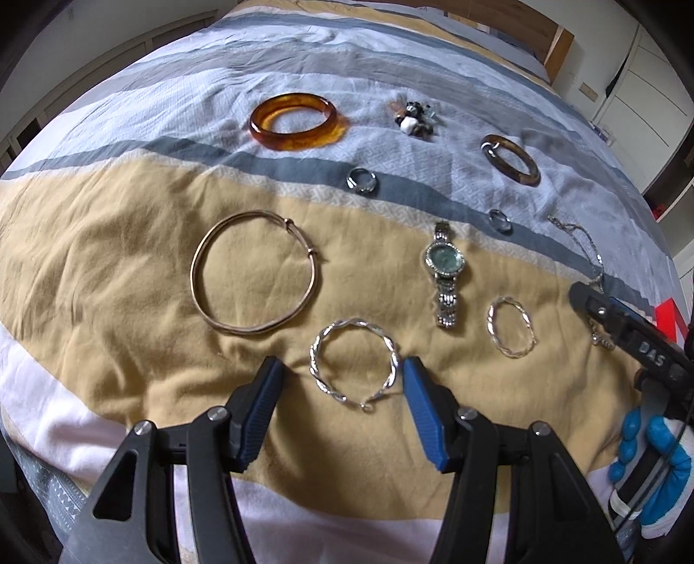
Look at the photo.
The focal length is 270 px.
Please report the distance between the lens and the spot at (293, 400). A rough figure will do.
10 centimeters
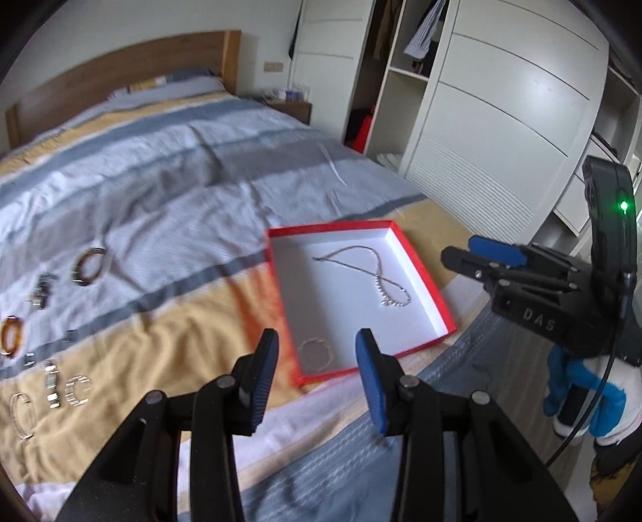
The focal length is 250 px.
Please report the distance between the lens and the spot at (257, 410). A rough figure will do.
7 centimeters
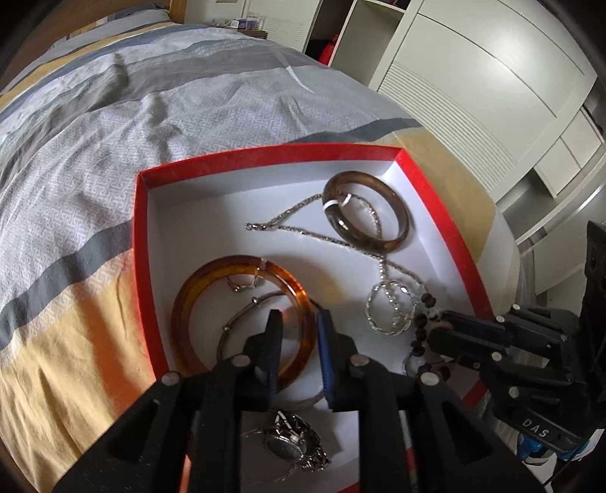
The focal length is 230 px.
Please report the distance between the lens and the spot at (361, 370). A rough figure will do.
7 centimeters
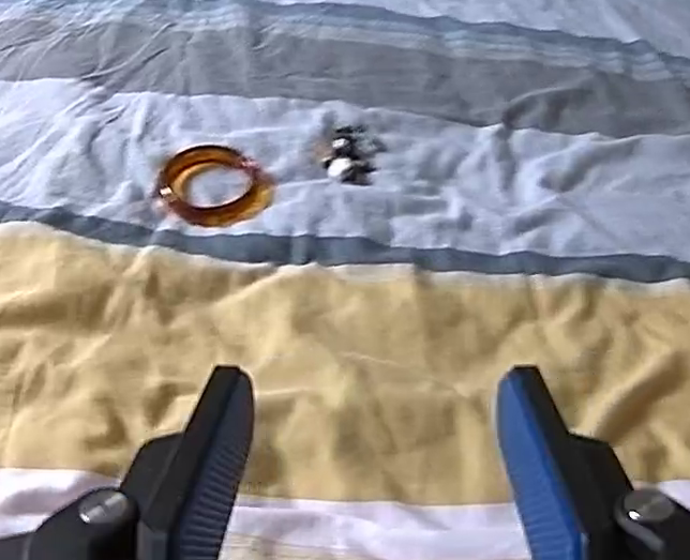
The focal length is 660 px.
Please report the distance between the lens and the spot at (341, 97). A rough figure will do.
59 centimeters
